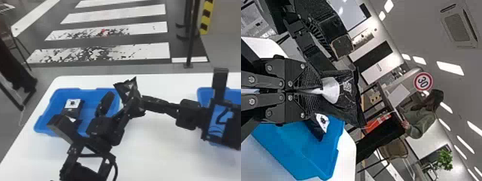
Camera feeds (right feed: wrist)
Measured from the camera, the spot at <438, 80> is 5085 mm away.
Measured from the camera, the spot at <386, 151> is 2525 mm away.
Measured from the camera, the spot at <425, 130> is 1783 mm away.
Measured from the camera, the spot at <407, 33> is 5121 mm away.
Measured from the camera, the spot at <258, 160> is 330 mm away.
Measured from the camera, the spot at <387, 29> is 6794 mm away.
